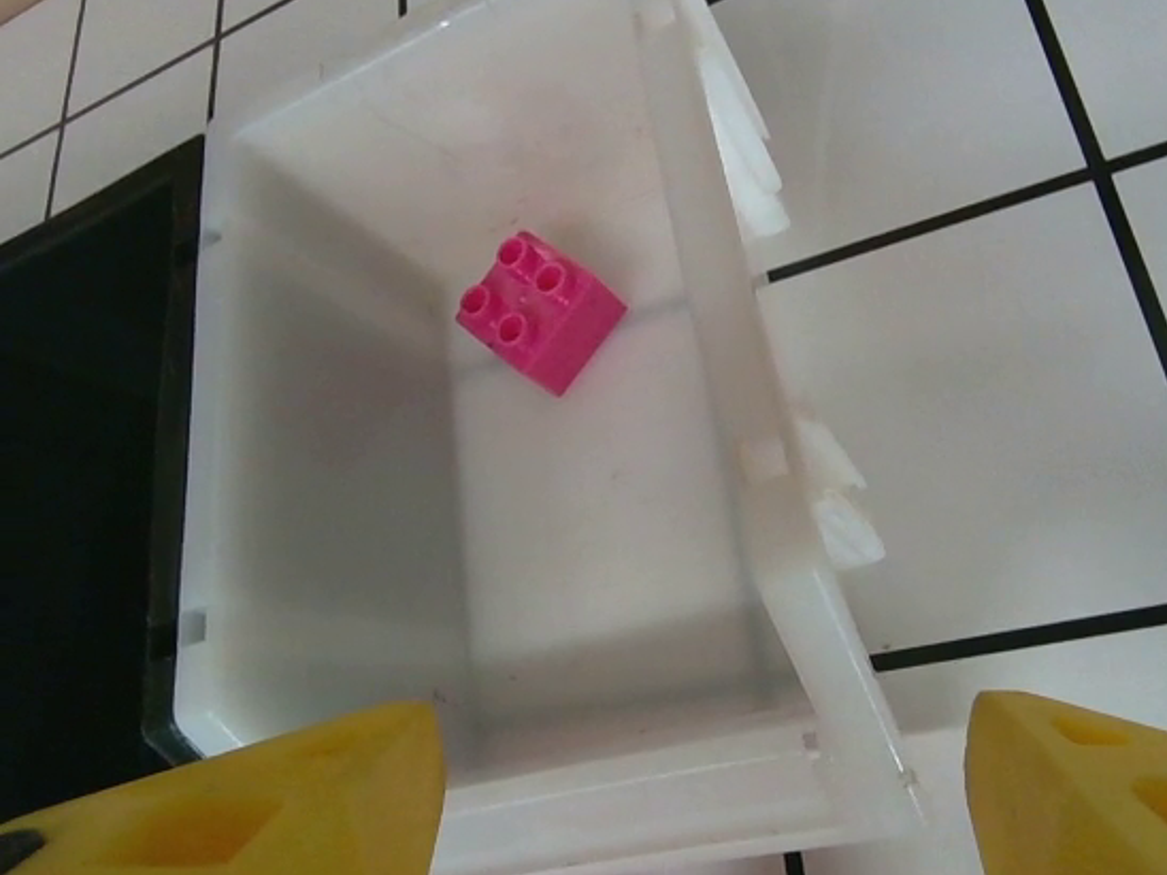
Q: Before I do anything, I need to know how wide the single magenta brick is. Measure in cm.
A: 3.7 cm
